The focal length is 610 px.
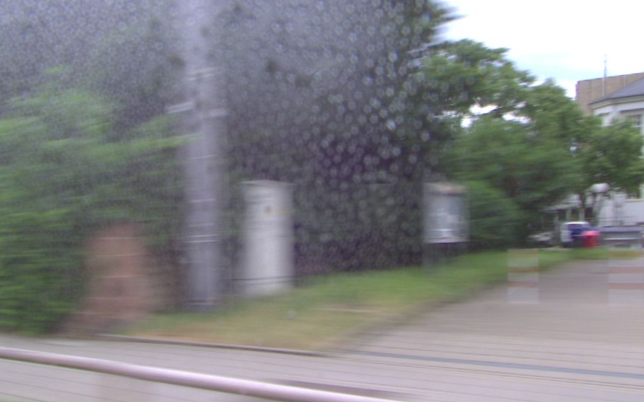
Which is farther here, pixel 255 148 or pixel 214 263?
pixel 255 148

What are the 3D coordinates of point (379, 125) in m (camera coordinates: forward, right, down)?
(15.01, 1.35, -1.74)

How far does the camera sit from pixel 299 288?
40.8 feet

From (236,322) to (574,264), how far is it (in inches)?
764

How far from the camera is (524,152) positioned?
29.6 meters

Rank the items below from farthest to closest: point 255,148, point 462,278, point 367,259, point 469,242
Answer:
1. point 469,242
2. point 367,259
3. point 462,278
4. point 255,148

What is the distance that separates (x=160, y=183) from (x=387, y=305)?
3868 mm

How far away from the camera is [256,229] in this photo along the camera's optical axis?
10.7m

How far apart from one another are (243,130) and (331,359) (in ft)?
19.3

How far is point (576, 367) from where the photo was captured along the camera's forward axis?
624cm

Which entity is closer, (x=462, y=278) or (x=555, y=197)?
(x=462, y=278)

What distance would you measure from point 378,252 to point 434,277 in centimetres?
383

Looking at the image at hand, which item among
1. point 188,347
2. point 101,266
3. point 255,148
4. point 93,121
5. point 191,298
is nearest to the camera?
point 188,347

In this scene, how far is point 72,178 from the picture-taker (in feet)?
29.9

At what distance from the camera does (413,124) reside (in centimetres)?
1578

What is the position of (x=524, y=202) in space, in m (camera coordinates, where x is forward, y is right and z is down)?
(28.81, 9.26, 0.12)

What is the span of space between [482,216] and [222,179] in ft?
51.8

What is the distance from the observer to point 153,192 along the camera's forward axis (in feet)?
29.6

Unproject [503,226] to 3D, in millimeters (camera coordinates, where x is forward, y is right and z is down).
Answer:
(24266, 7016, 1007)

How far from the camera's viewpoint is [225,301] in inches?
407

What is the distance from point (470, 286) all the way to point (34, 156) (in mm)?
8707

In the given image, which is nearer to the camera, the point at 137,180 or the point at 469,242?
the point at 137,180

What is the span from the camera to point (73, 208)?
8.39 metres
